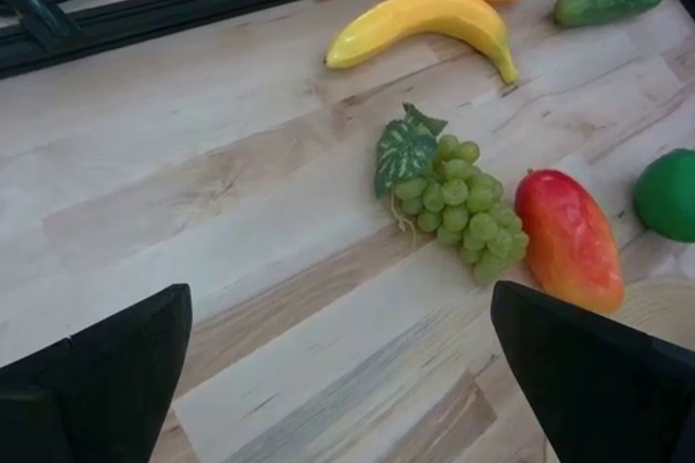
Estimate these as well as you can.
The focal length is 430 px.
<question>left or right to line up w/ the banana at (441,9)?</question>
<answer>Right.</answer>
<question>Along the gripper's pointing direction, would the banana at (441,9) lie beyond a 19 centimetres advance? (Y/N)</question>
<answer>Y.</answer>
